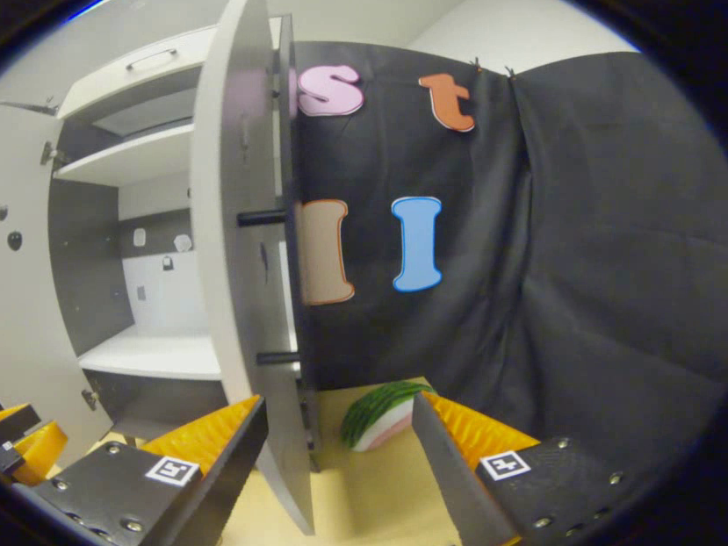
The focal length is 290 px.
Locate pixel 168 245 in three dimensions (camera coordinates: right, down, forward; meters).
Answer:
(-0.474, -0.083, 0.563)

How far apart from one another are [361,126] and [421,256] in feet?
1.460

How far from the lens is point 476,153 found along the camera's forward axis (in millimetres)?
746

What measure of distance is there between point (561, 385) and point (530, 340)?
222 mm

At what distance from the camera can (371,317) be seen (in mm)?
787

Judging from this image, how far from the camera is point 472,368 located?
0.892 meters

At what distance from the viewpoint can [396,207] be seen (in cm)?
73.9

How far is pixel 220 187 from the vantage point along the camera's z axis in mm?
113

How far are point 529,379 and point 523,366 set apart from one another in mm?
62

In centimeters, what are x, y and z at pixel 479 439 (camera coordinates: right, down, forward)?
(5.0, 7.6, 8.9)

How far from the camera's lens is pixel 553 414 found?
2.240 ft

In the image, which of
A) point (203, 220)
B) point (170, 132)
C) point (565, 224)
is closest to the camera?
point (203, 220)

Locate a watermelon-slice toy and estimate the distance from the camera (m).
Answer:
(378, 413), 0.516 m

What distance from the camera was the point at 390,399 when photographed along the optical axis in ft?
1.761

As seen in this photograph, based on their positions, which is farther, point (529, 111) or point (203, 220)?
point (529, 111)

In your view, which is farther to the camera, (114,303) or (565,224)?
(565,224)

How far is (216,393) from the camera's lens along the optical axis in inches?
22.42

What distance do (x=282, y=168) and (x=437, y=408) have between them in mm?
332
